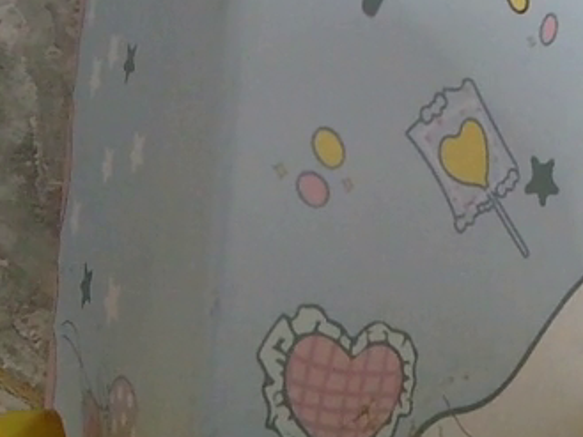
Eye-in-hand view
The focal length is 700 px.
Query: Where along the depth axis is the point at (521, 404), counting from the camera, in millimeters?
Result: 88 millimeters
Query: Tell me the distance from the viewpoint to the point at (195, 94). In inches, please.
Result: 2.9 inches
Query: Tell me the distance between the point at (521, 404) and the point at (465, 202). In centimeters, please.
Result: 2.8 centimeters
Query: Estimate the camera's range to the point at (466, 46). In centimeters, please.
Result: 7.9 centimeters
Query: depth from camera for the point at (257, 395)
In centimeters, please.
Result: 7.2 centimeters
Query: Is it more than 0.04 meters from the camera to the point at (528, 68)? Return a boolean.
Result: true
